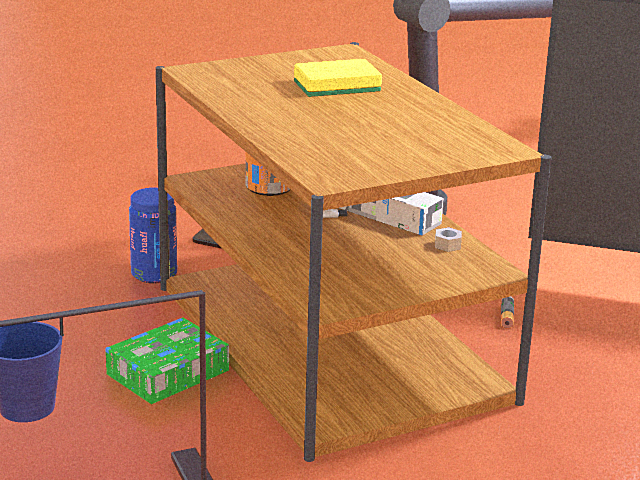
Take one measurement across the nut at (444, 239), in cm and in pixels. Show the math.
True size: about 3.2 cm
Edges: (435, 239), (461, 239)
Size in pixels = 461 - 435 = 26 px
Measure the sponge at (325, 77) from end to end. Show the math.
True size: about 11.3 cm
Edges: (294, 80), (381, 74)
Size in pixels = sqrt((381 - 294)^2 + (80 - 74)^2) = 87 px
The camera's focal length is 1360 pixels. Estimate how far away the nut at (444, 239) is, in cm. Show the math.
Depth = focal length * true size / size in pixels = 1360 * 3.2 / 26 = 167.4 cm
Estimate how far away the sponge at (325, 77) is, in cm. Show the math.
Depth = focal length * true size / size in pixels = 1360 * 11.3 / 87 = 176.6 cm
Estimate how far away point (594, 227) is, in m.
1.94
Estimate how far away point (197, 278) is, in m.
1.96
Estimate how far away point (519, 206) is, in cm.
226.9
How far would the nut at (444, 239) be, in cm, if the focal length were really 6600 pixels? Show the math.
Depth = focal length * true size / size in pixels = 6600 * 3.2 / 26 = 812.3 cm
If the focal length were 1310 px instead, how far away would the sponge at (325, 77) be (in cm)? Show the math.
Depth = focal length * true size / size in pixels = 1310 * 11.3 / 87 = 170.1 cm
